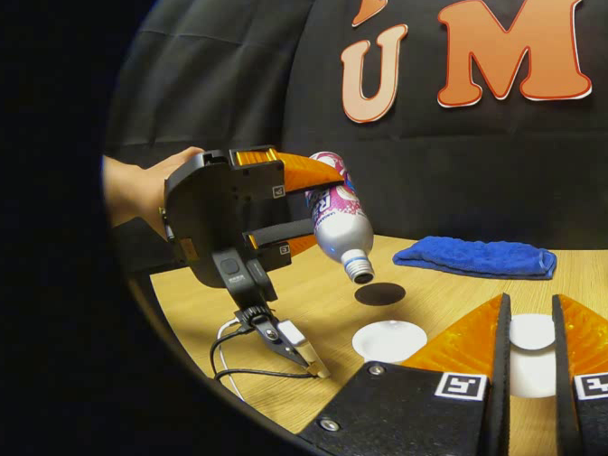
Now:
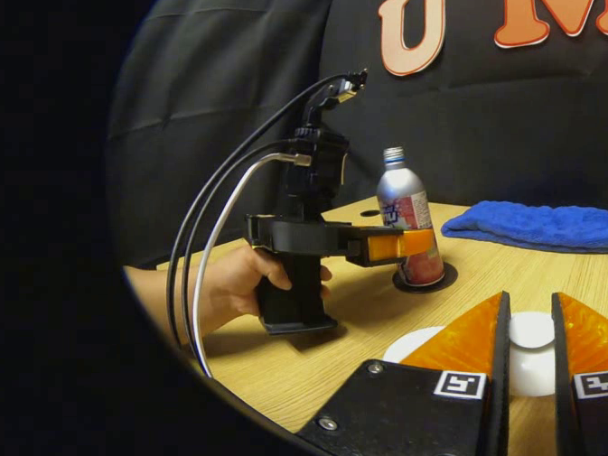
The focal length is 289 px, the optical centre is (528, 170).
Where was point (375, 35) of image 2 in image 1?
[337, 79]
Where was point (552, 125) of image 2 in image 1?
[482, 173]
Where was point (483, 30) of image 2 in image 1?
[429, 87]
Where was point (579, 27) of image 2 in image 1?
[506, 91]
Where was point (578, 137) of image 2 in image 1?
[503, 184]
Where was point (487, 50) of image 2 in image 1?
[431, 106]
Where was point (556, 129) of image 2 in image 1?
[486, 177]
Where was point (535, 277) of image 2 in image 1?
[464, 298]
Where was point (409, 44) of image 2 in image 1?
[367, 94]
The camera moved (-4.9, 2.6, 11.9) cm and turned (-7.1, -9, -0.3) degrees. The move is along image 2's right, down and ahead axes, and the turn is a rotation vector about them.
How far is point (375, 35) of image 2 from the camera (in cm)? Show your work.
In image 1: (337, 79)
Lens distortion: too large to triangulate
Estimated depth: about 76.1 cm
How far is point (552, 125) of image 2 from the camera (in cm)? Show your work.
In image 1: (482, 173)
Lens distortion: too large to triangulate
Estimated depth: about 56.9 cm
